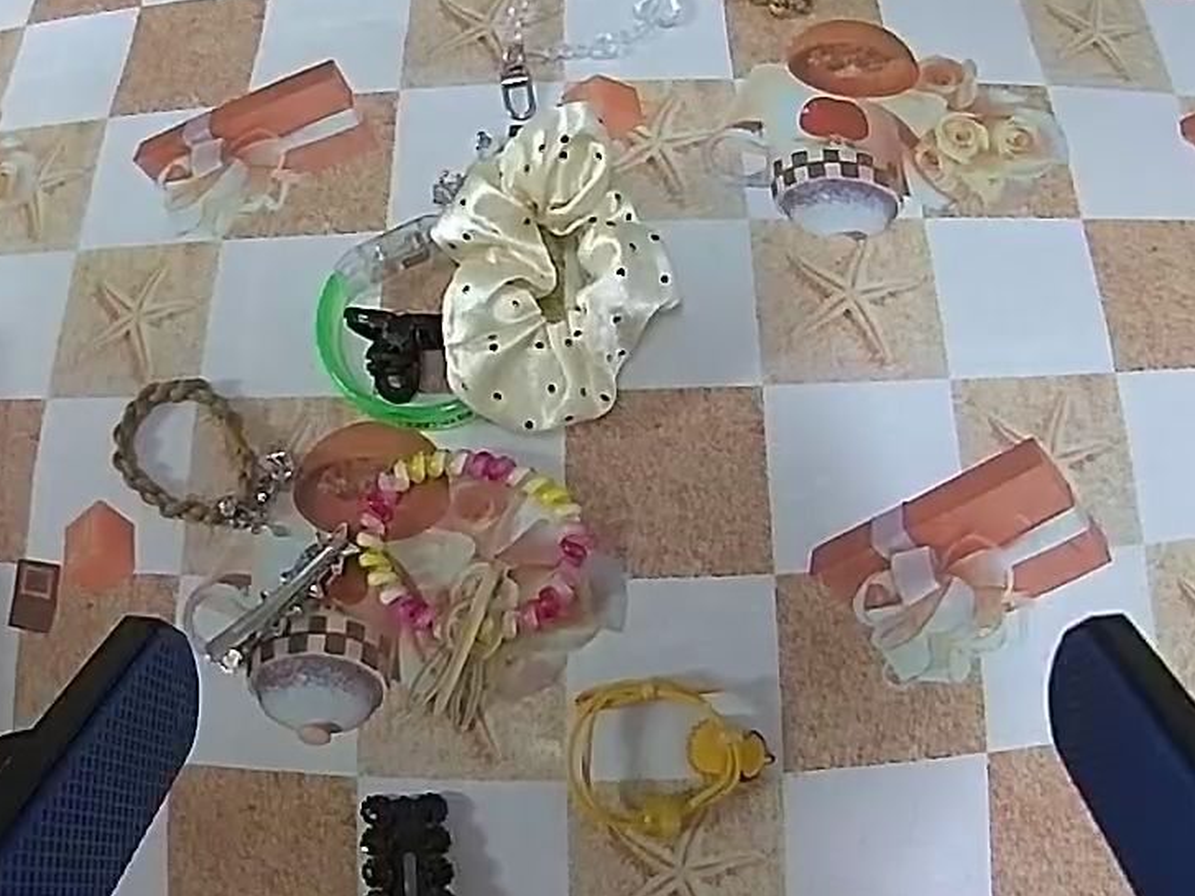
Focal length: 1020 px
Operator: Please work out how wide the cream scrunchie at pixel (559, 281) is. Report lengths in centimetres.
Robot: 6.9 centimetres, roughly.
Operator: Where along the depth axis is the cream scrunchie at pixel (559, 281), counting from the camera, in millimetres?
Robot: Maybe 325 millimetres.
